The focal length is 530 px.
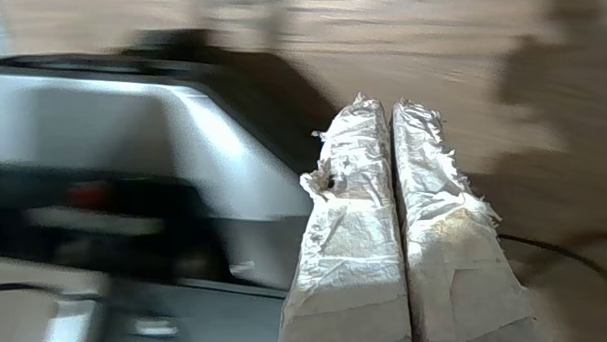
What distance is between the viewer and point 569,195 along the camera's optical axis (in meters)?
0.665

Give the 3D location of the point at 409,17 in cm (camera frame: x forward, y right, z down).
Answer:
(63.2, 13.1, -18.9)

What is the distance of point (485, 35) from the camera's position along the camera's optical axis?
617mm

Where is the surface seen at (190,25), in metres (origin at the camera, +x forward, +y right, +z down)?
(0.703, -0.149, -0.194)

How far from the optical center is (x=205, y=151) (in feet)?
1.663

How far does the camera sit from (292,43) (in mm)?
680

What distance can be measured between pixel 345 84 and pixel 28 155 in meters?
0.372

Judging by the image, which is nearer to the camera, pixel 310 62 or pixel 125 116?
pixel 125 116

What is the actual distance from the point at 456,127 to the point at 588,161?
173 mm

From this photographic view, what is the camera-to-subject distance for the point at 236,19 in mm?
686

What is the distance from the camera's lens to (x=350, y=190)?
89 mm

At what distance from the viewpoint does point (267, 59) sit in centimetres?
69.5

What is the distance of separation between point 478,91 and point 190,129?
361 millimetres

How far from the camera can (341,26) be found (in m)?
0.656

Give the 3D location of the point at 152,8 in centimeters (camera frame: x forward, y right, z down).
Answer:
(70.7, -20.1, -21.7)

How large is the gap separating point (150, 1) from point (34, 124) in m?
0.247

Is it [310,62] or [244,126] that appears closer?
[244,126]

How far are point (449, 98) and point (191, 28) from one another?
1.158ft

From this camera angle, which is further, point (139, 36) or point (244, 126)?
point (139, 36)

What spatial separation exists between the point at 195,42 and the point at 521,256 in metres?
0.536

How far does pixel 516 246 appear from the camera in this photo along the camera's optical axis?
2.334 ft
